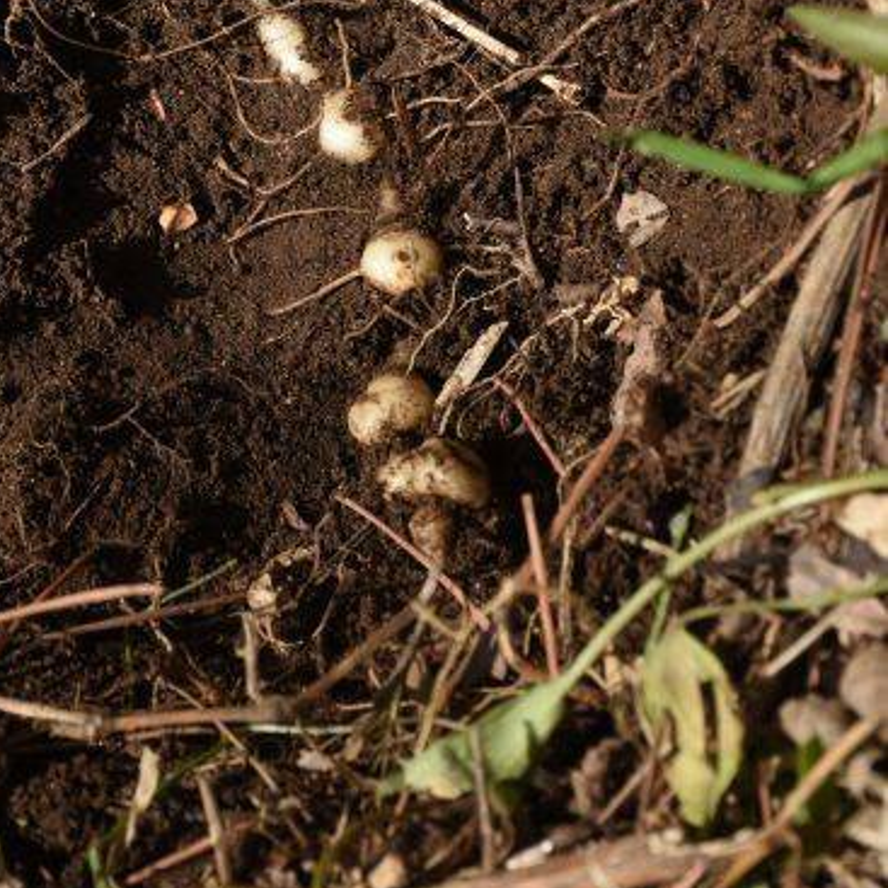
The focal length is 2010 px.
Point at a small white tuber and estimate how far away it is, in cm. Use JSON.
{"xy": [436, 475], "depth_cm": 35.4}
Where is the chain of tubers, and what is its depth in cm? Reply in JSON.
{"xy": [400, 390], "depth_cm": 36.5}
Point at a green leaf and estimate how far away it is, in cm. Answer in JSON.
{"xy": [693, 719], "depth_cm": 30.5}
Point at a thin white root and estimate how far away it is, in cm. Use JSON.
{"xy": [424, 1], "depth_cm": 37.3}
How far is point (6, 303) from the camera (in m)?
0.376
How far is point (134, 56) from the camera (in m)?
0.382
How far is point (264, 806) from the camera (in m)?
0.336
